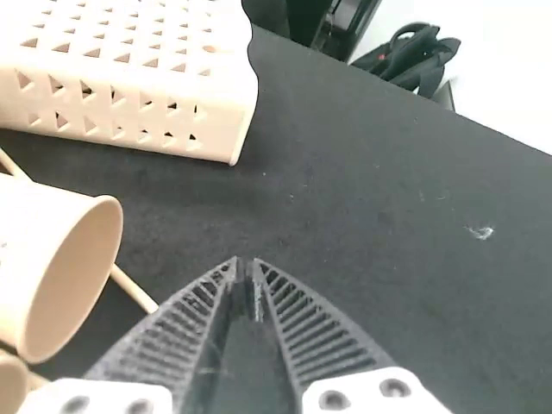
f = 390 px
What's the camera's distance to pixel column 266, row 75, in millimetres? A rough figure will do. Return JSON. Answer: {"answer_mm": 363}
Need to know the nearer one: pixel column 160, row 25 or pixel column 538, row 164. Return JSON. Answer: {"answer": "pixel column 160, row 25"}
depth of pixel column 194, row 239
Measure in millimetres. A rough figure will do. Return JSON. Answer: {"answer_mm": 243}
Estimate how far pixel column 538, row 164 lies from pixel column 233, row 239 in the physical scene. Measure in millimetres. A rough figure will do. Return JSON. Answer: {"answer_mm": 369}
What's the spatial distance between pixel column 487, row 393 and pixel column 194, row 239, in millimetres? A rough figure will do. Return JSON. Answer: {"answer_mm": 211}
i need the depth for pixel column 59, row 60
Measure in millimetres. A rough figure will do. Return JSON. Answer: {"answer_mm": 211}
